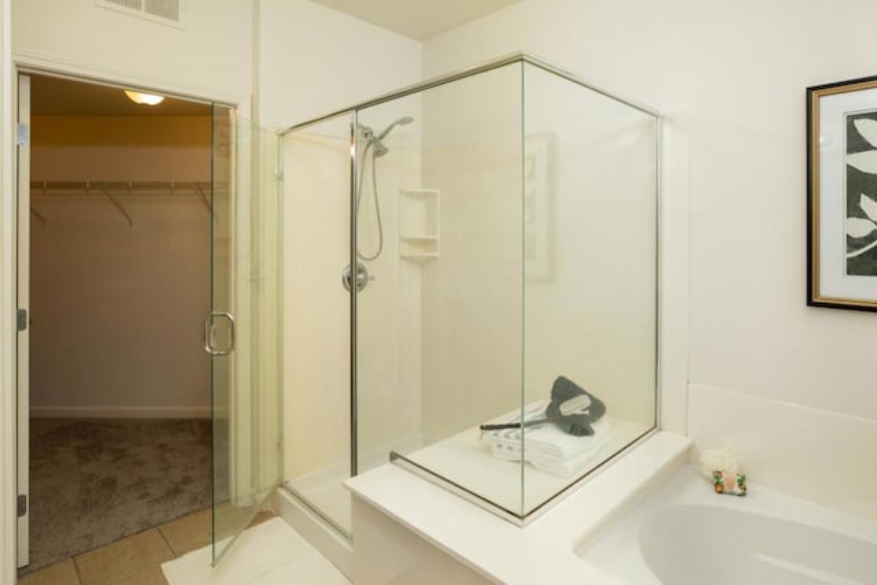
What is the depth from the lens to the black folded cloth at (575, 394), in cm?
184.9
